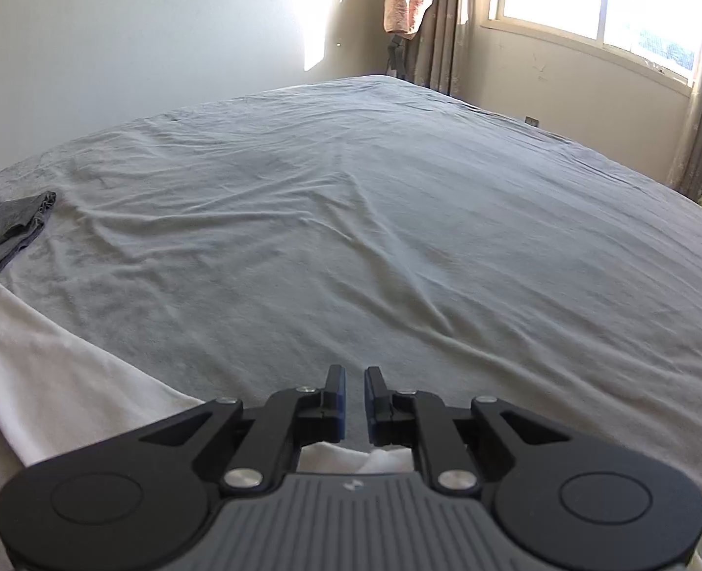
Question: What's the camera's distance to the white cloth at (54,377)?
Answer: 19.0 centimetres

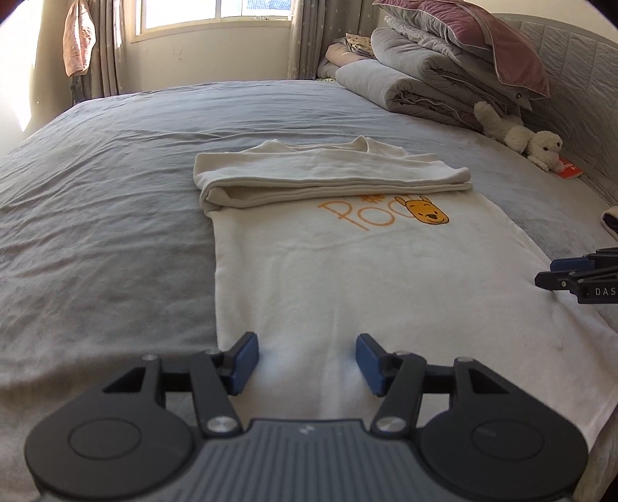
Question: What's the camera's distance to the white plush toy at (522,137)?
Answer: 60.5 centimetres

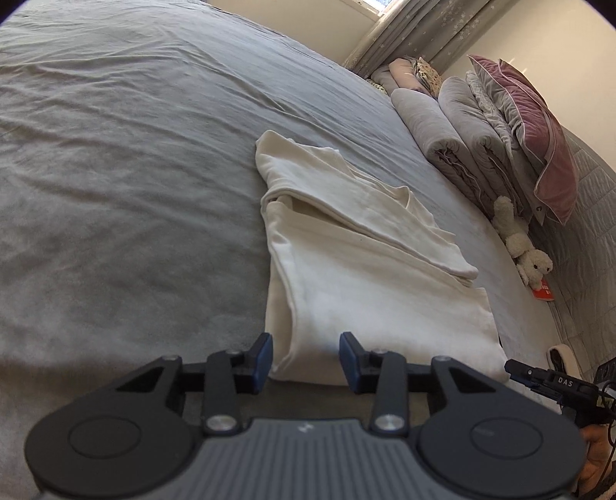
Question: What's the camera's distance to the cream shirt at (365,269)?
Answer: 25.3 centimetres

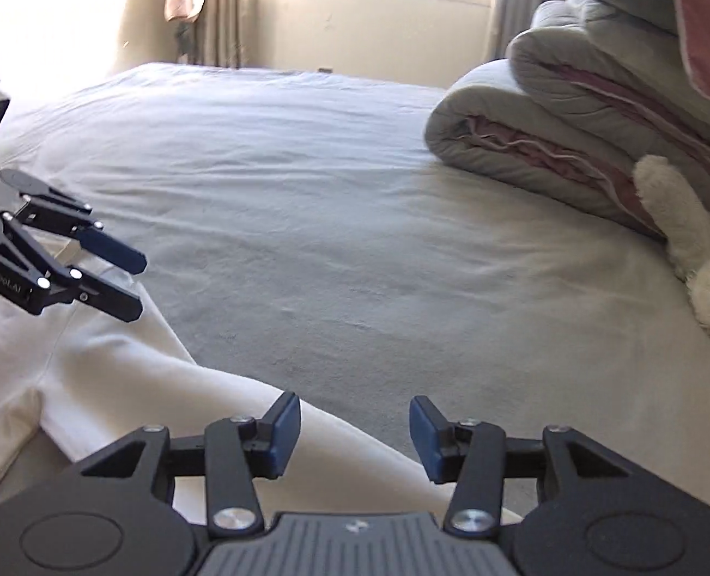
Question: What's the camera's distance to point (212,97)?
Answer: 87.1 centimetres

